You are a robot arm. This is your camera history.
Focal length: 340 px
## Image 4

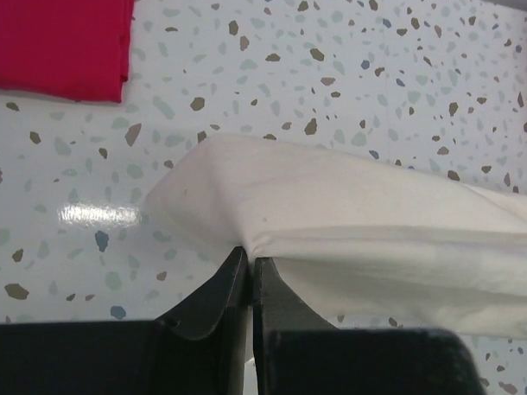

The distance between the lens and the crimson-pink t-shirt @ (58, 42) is 34 centimetres.
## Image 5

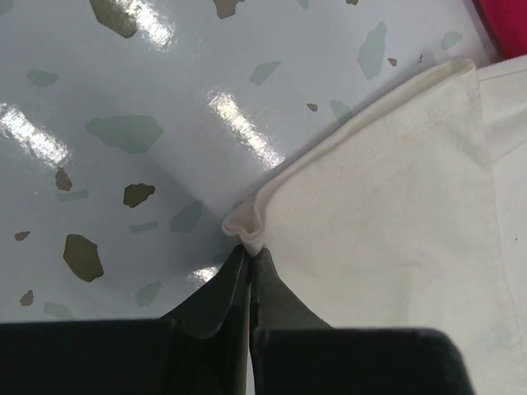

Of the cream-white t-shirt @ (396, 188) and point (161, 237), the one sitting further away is the cream-white t-shirt @ (396, 188).
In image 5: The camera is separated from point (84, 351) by 3 centimetres.
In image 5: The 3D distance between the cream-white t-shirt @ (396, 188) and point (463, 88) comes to 5 centimetres.
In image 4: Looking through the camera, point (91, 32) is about 35 centimetres away.
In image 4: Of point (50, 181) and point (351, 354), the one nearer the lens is point (351, 354).
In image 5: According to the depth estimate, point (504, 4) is 14 centimetres from the camera.
